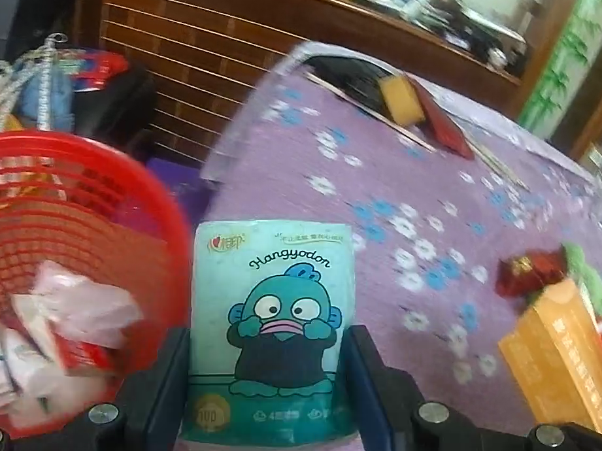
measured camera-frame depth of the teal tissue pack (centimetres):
11.8
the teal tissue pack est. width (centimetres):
4.3
